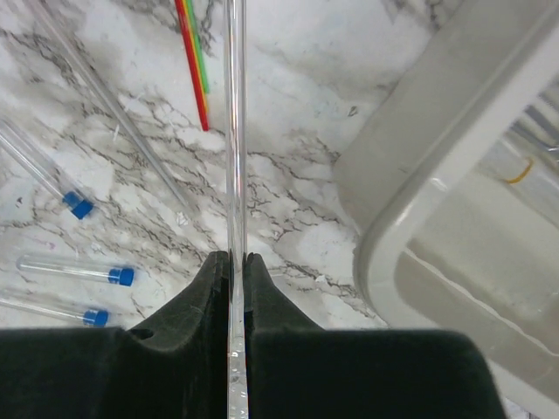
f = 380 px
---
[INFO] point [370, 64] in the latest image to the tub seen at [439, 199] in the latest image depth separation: 4.8 in
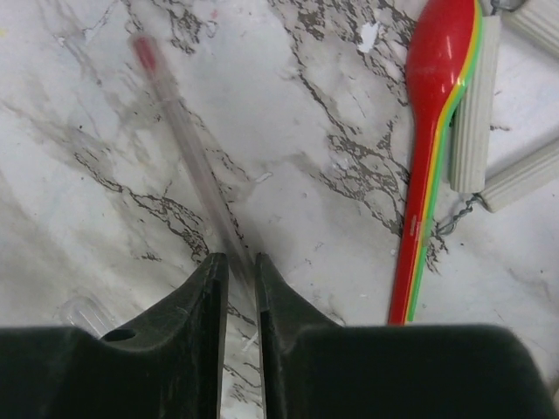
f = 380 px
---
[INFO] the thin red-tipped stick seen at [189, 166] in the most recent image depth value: 5.4 in
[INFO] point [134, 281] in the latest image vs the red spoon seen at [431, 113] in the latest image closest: the red spoon seen at [431, 113] in the latest image
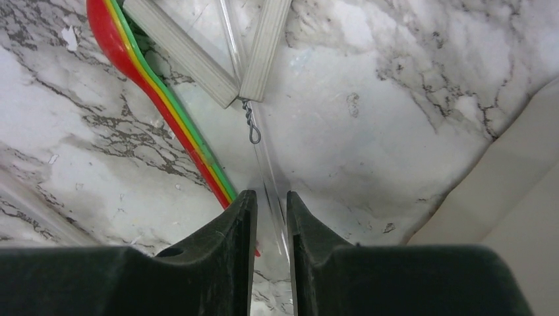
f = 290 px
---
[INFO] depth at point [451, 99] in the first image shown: 6.5 in
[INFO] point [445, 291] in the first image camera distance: 13.0 in
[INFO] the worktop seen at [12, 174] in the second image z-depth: 5.3 in
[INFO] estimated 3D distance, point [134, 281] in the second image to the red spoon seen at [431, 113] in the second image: 5.1 in
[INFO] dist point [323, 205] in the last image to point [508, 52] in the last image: 4.7 in
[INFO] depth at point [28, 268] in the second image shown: 5.9 in
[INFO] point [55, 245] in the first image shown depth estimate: 10.7 in
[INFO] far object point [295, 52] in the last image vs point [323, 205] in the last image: point [323, 205] in the last image
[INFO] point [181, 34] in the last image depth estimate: 4.5 in
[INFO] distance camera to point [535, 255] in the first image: 12.9 in
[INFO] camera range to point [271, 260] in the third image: 6.7 in
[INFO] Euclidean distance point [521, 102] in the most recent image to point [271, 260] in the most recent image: 6.3 in
